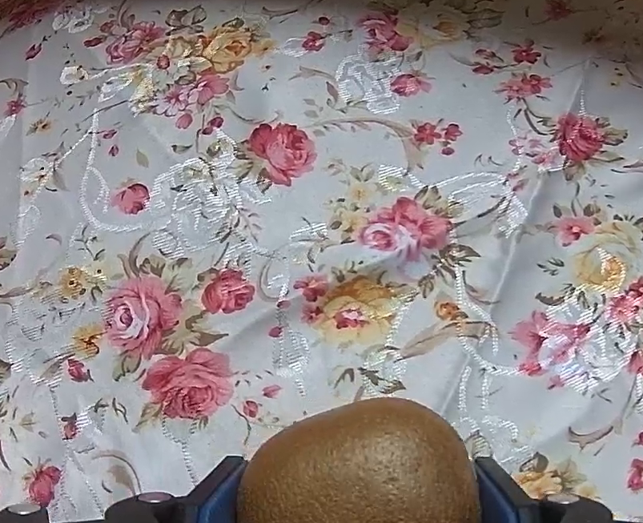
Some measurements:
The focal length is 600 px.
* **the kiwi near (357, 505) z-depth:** 11.2 centimeters
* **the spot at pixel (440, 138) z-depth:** 21.2 centimeters
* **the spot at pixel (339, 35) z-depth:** 23.4 centimeters
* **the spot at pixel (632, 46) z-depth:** 22.8 centimeters
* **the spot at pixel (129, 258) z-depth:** 20.4 centimeters
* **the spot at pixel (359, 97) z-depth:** 22.1 centimeters
